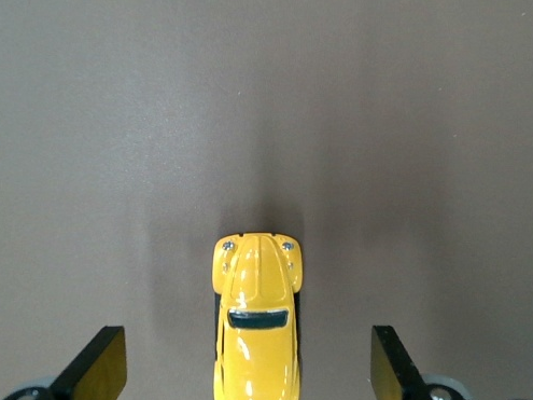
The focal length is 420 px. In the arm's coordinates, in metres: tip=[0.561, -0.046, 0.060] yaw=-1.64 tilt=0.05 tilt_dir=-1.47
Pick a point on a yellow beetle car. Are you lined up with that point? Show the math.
Yellow beetle car: pixel (256, 265)
Where the gripper would land: (250, 296)
Gap right in the picture ≈ 0.003 m
Gap up in the picture ≈ 0.014 m
Picture right, in the arm's axes = (cos(yaw), sin(yaw)) = (cos(-1.64), sin(-1.64)) = (-0.069, -0.998)
Picture up, in the arm's axes = (-sin(yaw), cos(yaw)) = (0.998, -0.069)
Move = gap right × picture right + gap up × picture up = 0.003 × (-0.069, -0.998) + 0.014 × (0.998, -0.069) = (0.014, -0.004) m
Target = tip + move = (0.561, -0.046) + (0.014, -0.004) = (0.575, -0.050) m
Length of the move = √(0.014² + (-0.004)²) = 0.015 m
Lined up (within 0.02 m)? 0.015 < 0.02, so yes
